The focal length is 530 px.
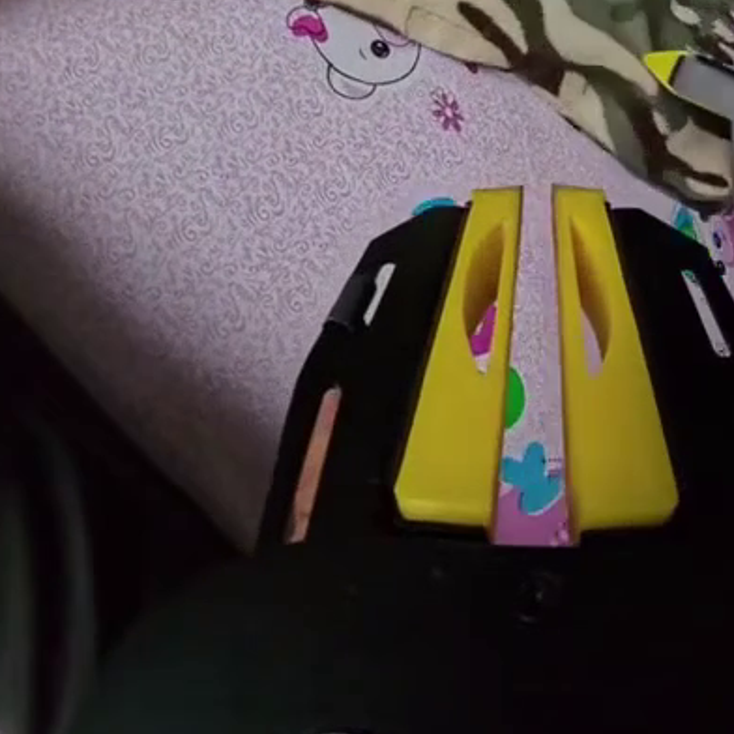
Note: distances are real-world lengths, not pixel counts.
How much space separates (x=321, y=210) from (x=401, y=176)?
6.0cm

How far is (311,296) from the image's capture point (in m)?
0.314

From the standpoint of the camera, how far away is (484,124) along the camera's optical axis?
35.0cm

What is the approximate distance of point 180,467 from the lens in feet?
0.955

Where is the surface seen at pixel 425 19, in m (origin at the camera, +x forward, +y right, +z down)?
(0.321, 0.031, -0.244)

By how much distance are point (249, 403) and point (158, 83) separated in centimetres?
19.3

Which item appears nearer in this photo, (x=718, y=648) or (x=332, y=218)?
(x=718, y=648)

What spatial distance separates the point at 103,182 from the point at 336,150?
143 millimetres

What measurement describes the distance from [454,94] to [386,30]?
2.71 inches

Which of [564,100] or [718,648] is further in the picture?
[564,100]

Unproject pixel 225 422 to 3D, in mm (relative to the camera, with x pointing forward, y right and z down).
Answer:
(299, -78, 32)

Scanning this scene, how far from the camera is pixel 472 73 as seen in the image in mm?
348

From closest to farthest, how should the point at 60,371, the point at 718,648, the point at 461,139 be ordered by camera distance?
the point at 718,648 → the point at 60,371 → the point at 461,139

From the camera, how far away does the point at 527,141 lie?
0.361 meters

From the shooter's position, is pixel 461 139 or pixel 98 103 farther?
pixel 461 139

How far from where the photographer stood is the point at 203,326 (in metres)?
0.296

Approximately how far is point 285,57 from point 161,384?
0.213 m

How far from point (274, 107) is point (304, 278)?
0.108 metres

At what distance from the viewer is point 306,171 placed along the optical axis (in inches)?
12.29

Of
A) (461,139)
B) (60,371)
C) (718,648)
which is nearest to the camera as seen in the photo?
(718,648)

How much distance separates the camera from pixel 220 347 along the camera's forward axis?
29.9 centimetres

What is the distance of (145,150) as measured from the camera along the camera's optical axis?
0.283m

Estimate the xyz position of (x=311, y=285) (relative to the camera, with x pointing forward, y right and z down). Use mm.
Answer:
(314, -33, -47)
